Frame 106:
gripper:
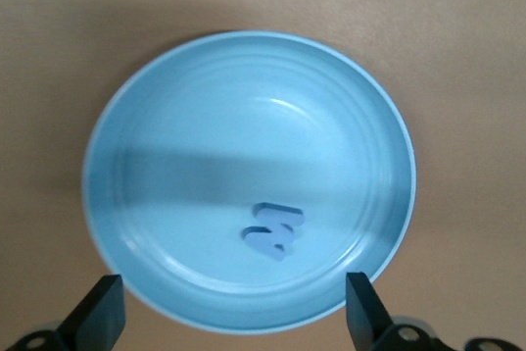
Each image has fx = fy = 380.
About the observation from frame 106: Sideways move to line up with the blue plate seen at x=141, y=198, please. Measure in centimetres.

6.4 left

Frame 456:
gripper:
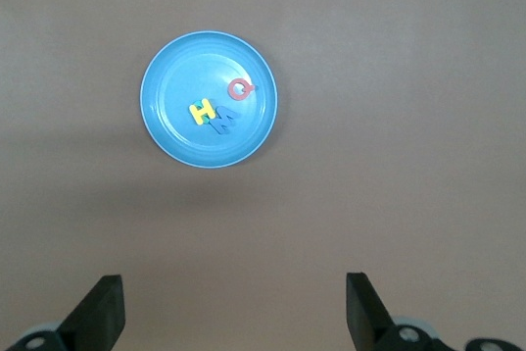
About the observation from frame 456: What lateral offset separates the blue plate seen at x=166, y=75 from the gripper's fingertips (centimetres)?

12.4 left

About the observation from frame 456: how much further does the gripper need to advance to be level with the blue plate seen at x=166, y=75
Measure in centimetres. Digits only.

40.9

